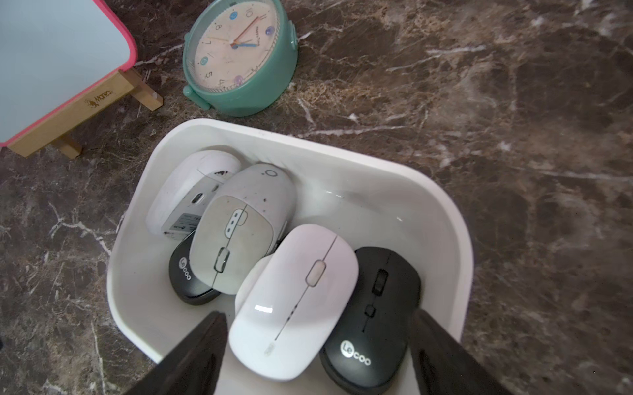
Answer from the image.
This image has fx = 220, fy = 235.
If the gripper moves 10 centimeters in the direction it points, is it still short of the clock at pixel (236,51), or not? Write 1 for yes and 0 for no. 1
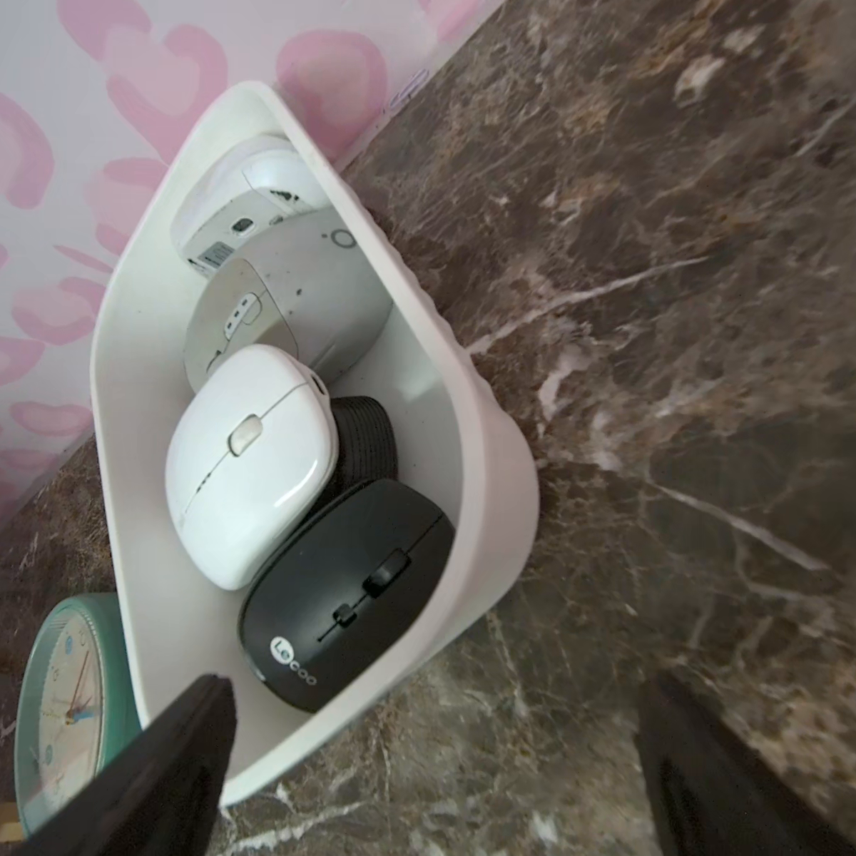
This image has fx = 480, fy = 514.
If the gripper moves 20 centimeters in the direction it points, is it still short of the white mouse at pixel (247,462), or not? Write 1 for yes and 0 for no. 0
